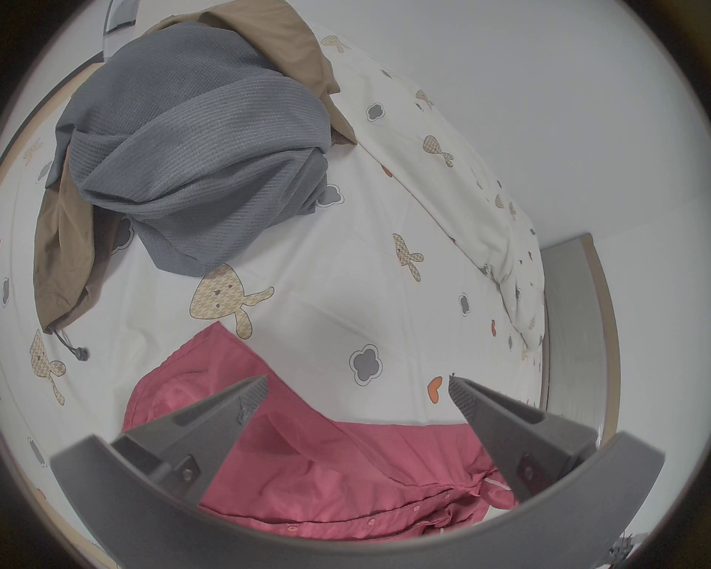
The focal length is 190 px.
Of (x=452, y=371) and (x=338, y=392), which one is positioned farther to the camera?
(x=452, y=371)

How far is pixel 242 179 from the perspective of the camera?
114 mm

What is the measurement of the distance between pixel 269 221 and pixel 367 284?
140 millimetres

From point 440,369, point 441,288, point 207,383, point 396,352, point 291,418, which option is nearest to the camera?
point 207,383

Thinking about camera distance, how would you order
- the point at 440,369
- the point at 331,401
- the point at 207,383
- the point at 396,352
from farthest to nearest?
1. the point at 440,369
2. the point at 396,352
3. the point at 331,401
4. the point at 207,383

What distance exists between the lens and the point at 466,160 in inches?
19.54

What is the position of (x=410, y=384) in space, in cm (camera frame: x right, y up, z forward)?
(7.8, -13.9, 24.7)

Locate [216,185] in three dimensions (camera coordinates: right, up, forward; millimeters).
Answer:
(-94, 68, 103)

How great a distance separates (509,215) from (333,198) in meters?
0.793

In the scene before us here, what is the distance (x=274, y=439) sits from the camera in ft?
0.466

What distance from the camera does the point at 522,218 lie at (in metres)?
0.721

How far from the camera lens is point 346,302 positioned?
0.744 ft

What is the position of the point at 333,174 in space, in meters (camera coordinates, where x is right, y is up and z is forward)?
(-0.034, 0.168, 0.266)

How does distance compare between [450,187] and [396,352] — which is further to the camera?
[450,187]

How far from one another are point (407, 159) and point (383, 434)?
1.550 feet

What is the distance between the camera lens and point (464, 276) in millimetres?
391

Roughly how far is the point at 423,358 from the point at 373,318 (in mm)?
111

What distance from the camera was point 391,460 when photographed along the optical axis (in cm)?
19.4

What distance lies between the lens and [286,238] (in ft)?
0.672

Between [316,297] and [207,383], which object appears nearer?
[207,383]

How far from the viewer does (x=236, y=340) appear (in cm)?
14.7

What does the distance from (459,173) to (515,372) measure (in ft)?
1.921

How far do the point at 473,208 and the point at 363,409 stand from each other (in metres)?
0.444
